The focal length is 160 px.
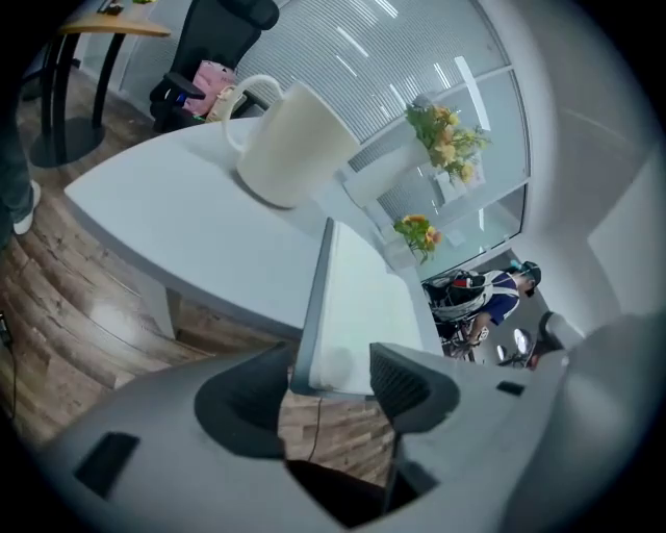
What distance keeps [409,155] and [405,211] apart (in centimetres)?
111.9

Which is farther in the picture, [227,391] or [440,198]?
[440,198]

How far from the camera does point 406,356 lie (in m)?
0.062

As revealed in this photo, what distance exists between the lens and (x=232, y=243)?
0.290 feet

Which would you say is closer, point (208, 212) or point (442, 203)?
point (208, 212)

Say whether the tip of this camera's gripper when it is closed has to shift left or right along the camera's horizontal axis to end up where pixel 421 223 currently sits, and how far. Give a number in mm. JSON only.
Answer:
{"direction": "right", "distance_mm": 205}

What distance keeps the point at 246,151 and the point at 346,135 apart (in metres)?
0.077

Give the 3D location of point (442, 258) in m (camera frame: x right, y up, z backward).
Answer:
(1.710, 0.125, -2.112)

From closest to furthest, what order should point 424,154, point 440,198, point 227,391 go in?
point 227,391, point 424,154, point 440,198

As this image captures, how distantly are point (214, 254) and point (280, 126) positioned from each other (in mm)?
94

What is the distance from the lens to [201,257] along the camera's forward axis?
0.069 metres

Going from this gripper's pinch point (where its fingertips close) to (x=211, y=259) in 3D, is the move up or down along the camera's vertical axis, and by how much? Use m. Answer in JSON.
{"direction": "up", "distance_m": 0.057}

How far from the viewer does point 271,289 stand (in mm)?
96

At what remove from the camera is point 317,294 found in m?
0.128

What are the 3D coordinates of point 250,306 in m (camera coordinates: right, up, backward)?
(-0.045, -0.022, -0.080)

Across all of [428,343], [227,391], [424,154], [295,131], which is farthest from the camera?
[428,343]

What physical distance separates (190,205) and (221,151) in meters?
0.078

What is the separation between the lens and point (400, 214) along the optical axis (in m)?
1.331

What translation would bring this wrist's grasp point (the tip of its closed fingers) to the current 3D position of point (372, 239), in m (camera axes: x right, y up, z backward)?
(0.090, 0.118, -0.257)

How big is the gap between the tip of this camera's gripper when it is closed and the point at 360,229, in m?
0.263

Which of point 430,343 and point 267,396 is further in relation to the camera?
point 430,343

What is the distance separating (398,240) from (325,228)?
9.67 inches

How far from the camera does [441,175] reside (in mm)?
1018

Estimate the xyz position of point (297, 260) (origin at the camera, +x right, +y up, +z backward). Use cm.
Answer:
(-2.9, 0.5, -12.9)

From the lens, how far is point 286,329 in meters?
0.097

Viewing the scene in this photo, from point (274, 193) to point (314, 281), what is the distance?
83 mm

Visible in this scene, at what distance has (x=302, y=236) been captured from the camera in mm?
151
